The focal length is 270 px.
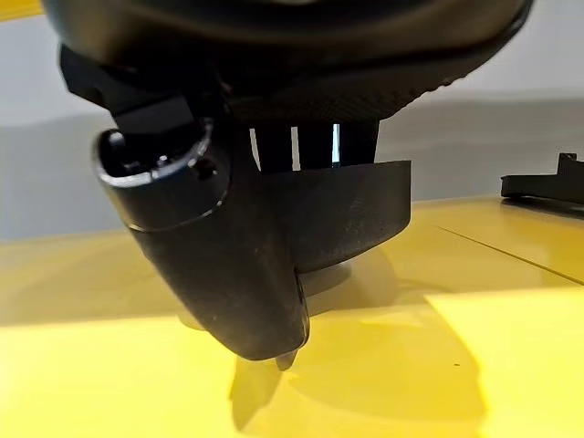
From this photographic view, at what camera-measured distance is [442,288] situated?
0.430 feet

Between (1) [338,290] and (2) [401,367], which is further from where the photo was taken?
(1) [338,290]

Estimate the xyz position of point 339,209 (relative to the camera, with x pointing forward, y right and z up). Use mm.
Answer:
(81, 14, 6)

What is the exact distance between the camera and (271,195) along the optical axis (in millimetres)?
69

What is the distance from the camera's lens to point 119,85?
0.050 metres

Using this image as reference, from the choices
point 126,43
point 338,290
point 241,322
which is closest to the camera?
point 126,43

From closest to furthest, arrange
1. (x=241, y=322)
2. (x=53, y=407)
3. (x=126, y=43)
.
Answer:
(x=126, y=43) → (x=241, y=322) → (x=53, y=407)

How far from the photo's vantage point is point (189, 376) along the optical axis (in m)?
0.099

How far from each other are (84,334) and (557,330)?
0.642 ft

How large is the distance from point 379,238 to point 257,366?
0.062 metres

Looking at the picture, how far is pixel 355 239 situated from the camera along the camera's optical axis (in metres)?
0.083

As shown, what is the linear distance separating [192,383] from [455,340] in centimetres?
9.4

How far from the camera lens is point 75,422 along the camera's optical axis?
8.5 cm

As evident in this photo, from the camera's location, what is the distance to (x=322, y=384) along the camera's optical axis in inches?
3.45

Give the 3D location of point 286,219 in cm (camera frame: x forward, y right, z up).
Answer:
(7.4, -0.1, 0.2)

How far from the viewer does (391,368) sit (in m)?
0.091

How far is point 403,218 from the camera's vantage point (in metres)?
0.089

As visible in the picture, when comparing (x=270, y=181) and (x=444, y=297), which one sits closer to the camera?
(x=270, y=181)

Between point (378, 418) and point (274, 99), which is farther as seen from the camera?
point (378, 418)

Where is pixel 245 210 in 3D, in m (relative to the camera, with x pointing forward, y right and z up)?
(0.058, -0.010, 0.004)

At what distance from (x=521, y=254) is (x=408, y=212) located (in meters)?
0.117
